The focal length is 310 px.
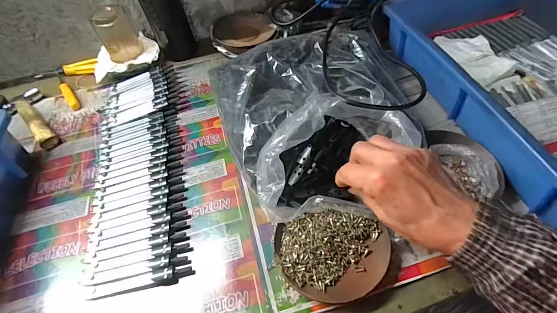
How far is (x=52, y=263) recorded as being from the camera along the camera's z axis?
14.21 inches

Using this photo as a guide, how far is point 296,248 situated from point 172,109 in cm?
30.9

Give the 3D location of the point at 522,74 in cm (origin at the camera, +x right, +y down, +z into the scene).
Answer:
(37.0, -12.5, 45.8)

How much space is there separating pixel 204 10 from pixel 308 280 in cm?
52.6

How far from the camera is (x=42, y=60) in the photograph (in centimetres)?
57.6

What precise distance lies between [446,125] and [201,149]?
341 millimetres

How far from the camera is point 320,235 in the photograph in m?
0.317

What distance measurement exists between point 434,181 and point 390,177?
3.7cm

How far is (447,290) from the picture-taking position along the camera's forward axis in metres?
0.295

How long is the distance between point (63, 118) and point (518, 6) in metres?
0.824

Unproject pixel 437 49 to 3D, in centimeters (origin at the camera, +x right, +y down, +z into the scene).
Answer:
(21.0, -14.1, 40.1)

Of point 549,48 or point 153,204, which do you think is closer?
point 153,204

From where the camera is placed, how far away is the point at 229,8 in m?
0.604

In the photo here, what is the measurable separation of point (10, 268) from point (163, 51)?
401mm

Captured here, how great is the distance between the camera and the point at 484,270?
0.727 feet

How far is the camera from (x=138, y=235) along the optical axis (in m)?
0.364

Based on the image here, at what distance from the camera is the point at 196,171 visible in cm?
41.7

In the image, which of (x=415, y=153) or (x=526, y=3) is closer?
(x=415, y=153)

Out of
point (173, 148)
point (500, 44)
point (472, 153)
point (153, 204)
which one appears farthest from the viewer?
point (500, 44)

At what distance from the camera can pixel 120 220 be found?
379mm

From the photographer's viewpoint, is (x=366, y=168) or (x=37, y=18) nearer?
(x=366, y=168)

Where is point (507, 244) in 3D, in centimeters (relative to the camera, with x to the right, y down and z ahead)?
(16.1, 6.2, 21.6)

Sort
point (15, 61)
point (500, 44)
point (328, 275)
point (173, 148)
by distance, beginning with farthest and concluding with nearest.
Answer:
1. point (15, 61)
2. point (500, 44)
3. point (173, 148)
4. point (328, 275)
